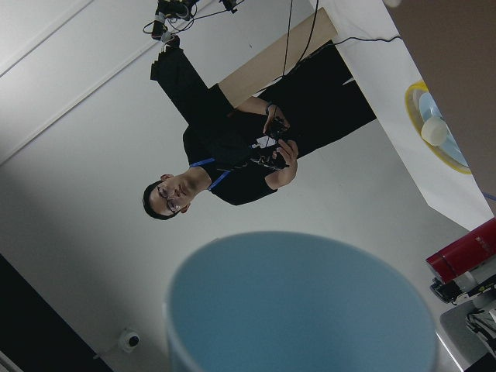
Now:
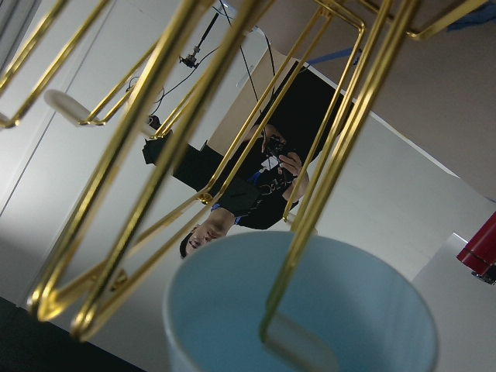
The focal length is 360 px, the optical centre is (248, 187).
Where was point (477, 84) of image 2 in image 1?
out of view
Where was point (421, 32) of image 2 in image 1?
out of view
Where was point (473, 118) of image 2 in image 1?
out of view
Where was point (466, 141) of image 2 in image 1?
out of view
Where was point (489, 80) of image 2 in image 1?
out of view
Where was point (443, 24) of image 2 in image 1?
out of view
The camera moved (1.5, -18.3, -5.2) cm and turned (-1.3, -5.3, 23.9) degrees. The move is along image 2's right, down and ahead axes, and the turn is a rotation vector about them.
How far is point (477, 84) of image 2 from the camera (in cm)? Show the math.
In image 1: out of view, so can't triangulate
Depth ≈ 25.7 cm
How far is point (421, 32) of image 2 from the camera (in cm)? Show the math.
In image 1: out of view, so can't triangulate
Depth ≈ 23.4 cm
